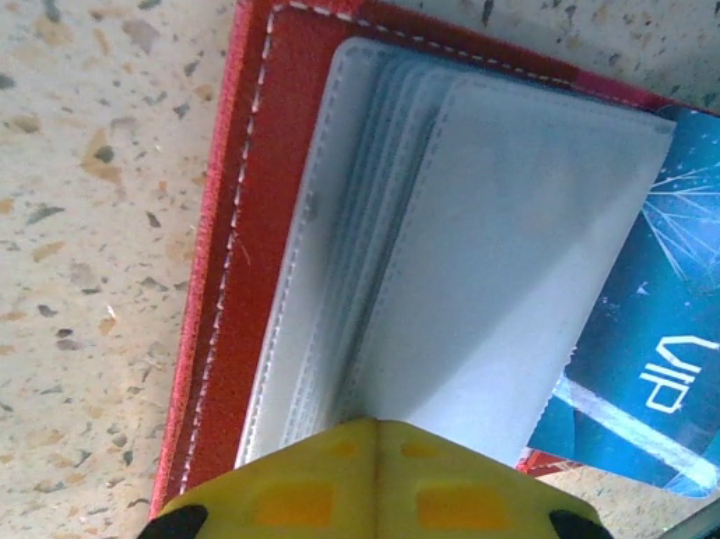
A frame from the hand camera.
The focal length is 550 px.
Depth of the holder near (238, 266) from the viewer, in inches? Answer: 2.8in
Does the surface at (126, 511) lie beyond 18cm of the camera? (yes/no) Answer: No
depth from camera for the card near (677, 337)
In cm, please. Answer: 11.8cm
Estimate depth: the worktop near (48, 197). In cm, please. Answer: 6.2cm
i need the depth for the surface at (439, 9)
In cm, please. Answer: 7.4cm
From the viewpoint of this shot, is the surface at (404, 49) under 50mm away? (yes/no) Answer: No
